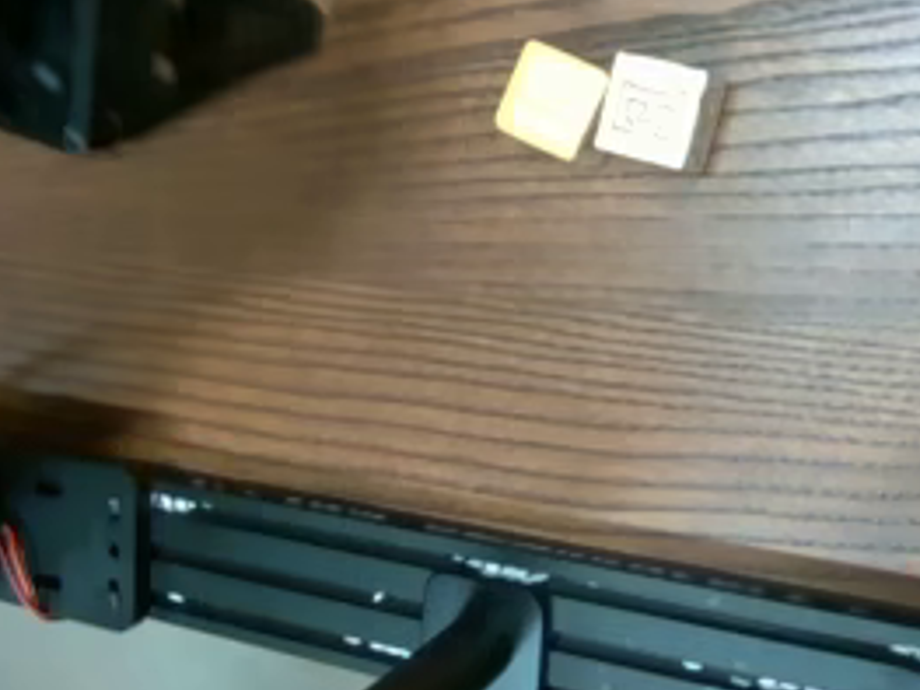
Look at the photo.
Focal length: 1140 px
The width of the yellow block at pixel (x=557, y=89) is 29 mm.
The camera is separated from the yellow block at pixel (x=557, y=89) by 358 mm.
